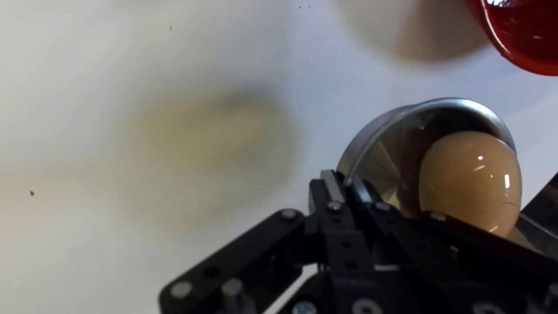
[request] Relative to the camera, is point column 54, row 200 nearer than the pan at column 388, row 150?
[reply] no
[request] What depth would a depth sensor at the camera report for point column 268, row 83?
[reply] 0.220 metres, roughly.
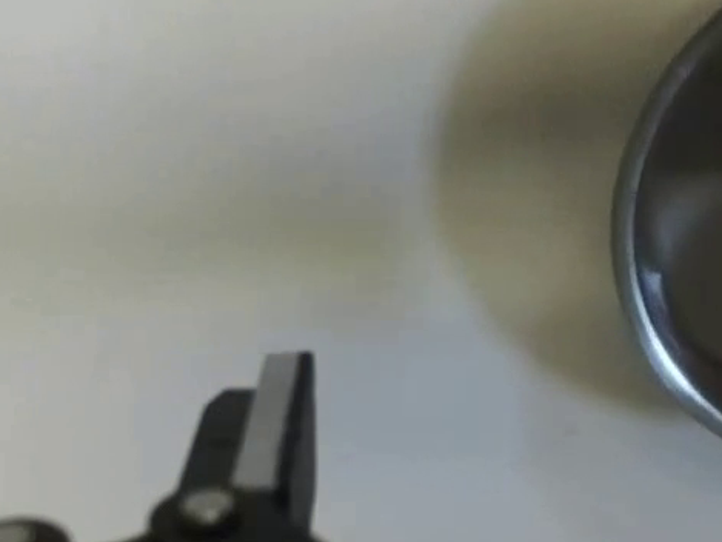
[request] What depth would a depth sensor at the camera report for point column 571, row 479?
[reply] 0.238 metres, roughly.
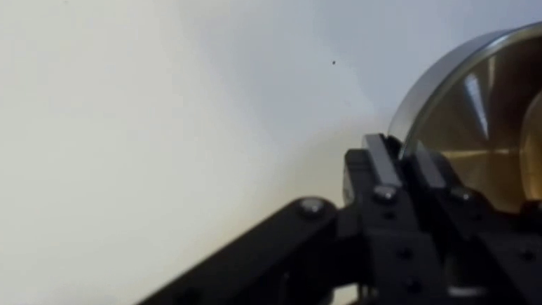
[request] What depth would a depth sensor at the camera report for the pan at column 470, row 102?
[reply] 0.167 metres, roughly.
